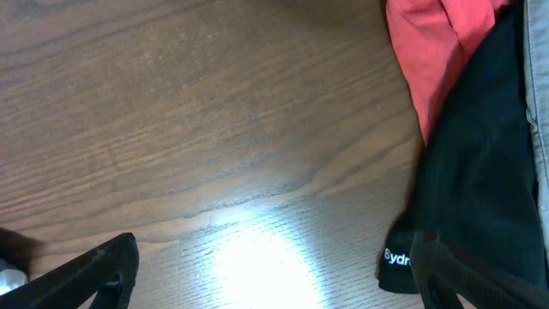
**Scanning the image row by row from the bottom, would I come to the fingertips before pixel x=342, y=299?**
no

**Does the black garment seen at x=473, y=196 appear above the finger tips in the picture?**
yes

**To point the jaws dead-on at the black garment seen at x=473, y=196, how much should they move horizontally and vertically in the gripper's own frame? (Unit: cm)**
right: 17.0 cm, down: 5.9 cm

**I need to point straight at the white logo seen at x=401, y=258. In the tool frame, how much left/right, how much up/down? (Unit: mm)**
right: 116 mm, down: 120 mm

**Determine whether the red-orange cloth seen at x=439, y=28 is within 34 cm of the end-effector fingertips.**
yes

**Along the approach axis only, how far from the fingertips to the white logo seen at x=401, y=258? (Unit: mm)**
117 mm

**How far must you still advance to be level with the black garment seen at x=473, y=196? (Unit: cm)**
12.6 cm

